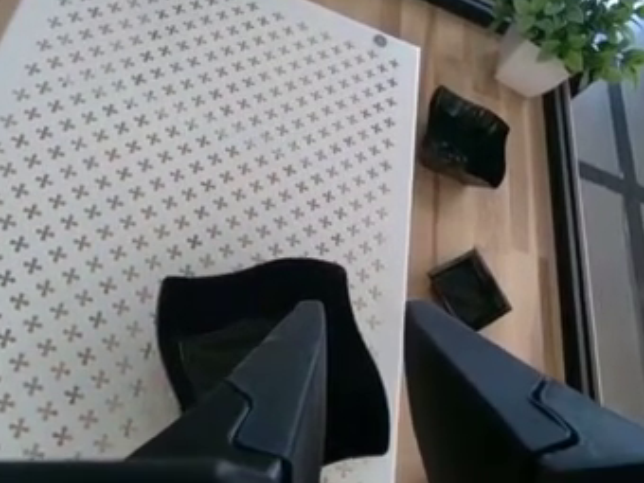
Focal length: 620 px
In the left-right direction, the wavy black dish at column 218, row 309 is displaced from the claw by two inches left.
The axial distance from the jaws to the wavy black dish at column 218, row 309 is five inches.
